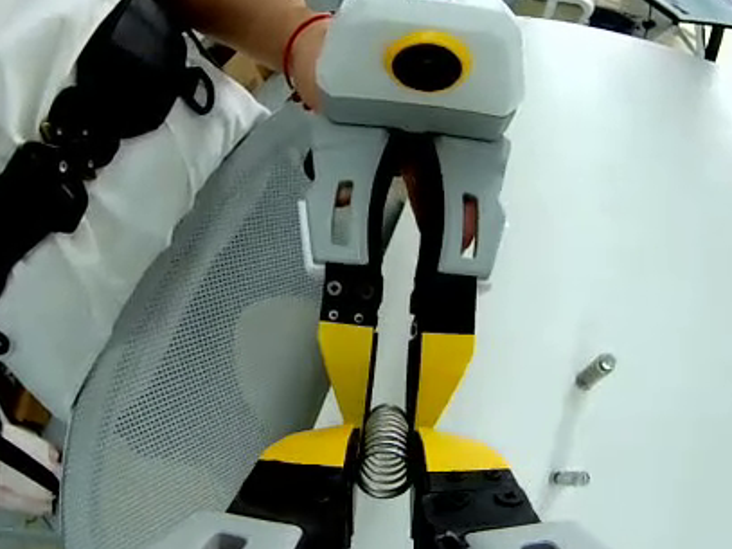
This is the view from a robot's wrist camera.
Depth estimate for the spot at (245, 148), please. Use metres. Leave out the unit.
0.290

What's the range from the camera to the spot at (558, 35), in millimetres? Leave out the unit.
507

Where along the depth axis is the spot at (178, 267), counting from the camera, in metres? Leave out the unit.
0.261

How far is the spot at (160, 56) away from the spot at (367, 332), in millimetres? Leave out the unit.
205

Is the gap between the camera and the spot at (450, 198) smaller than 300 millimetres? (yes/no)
Yes

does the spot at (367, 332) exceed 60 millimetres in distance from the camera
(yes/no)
Yes

